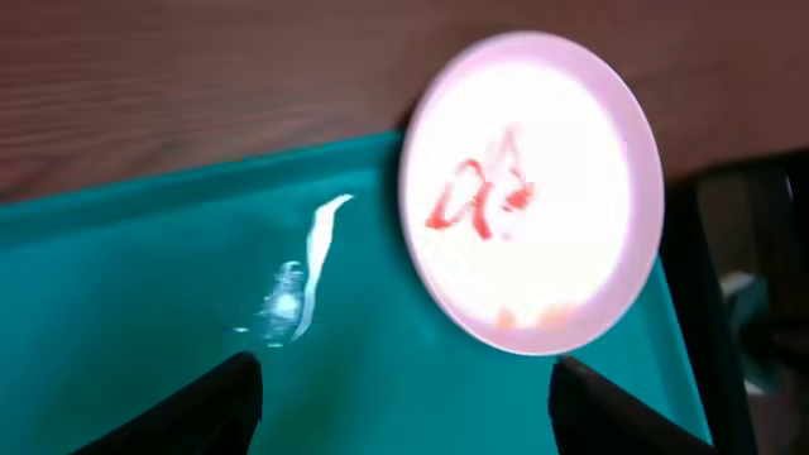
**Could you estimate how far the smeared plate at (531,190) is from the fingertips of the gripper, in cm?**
Approximately 20 centimeters

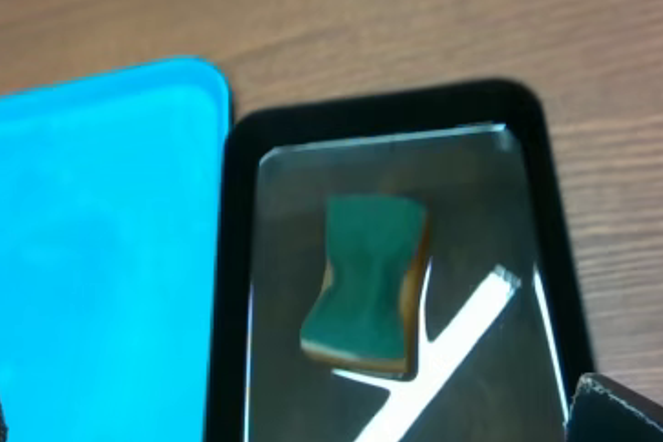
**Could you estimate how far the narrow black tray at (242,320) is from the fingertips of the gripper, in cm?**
Approximately 26 centimeters

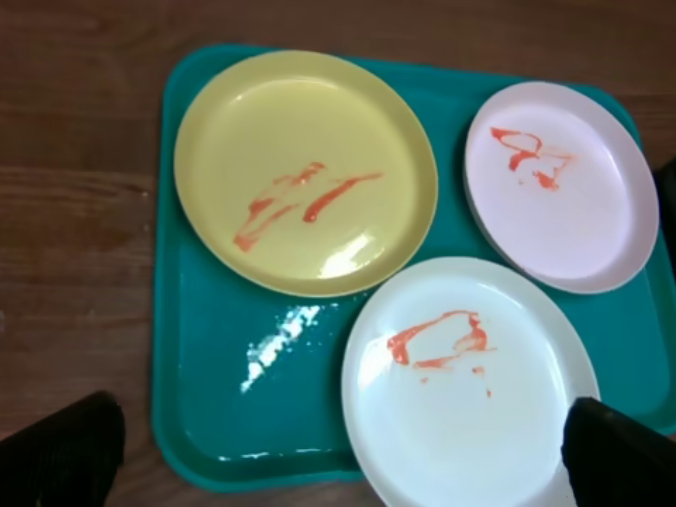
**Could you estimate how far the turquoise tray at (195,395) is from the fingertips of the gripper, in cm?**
Approximately 21 centimeters

